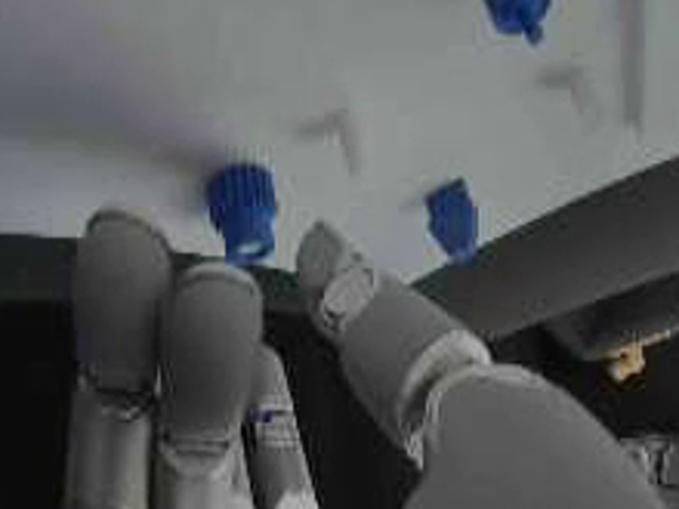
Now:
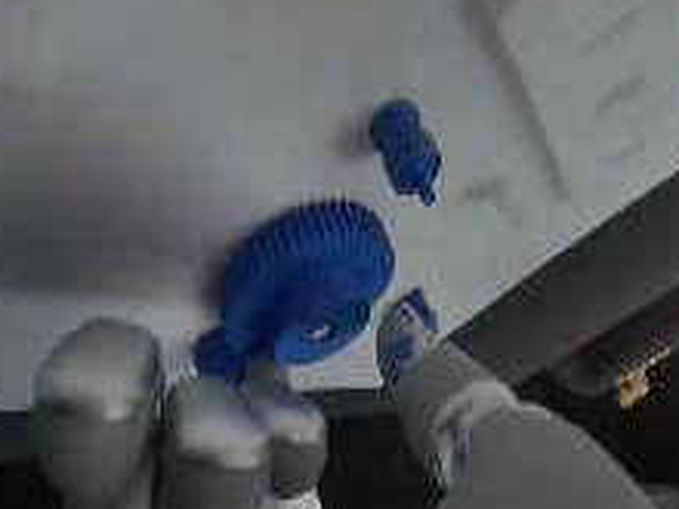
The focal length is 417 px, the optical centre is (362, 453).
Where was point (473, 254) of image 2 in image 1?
[530, 154]
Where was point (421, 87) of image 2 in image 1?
out of view
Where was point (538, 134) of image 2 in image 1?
[632, 31]
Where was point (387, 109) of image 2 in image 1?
out of view
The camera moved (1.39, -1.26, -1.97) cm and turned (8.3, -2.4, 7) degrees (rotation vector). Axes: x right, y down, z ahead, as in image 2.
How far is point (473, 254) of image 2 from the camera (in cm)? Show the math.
Same point in image 1: (530, 154)
Lens distortion: too large to triangulate
Depth: about 17.8 cm
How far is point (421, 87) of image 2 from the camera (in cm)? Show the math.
Same point in image 1: out of view, so can't triangulate
Depth: about 8.6 cm
